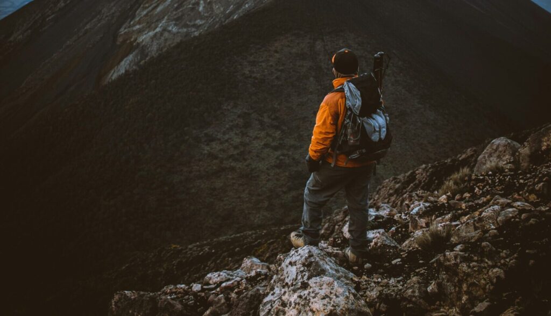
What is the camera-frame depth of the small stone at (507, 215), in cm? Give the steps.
Edge pixels: (497, 221), (518, 209)
Real size across the line of sight ≈ 26.2 cm
Apparent size = √((518 − 497)² + (221 − 209)²) = 24 px
Focal length ≈ 300 px
Depth = focal length × real size ÷ apparent size = 300 × 26.2 ÷ 24 = 327.5 cm
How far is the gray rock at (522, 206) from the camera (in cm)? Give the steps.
Edge pixels: (511, 205), (533, 206)
Real size across the line of sight ≈ 24.1 cm
Apparent size = √((533 − 511)² + (206 − 205)²) = 22 px
Depth = focal length × real size ÷ apparent size = 300 × 24.1 ÷ 22 = 328.6 cm
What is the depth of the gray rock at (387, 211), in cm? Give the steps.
Edge pixels: (378, 206), (396, 214)
Real size across the line of sight ≈ 37.5 cm
Apparent size = √((396 − 378)² + (214 − 206)²) = 20 px
Depth = focal length × real size ÷ apparent size = 300 × 37.5 ÷ 20 = 562.5 cm
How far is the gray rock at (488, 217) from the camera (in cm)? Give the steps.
Edge pixels: (491, 205), (491, 229)
Real size across the line of sight ≈ 27.0 cm
Apparent size = 229 − 205 = 24 px
Depth = focal length × real size ÷ apparent size = 300 × 27.0 ÷ 24 = 337.5 cm
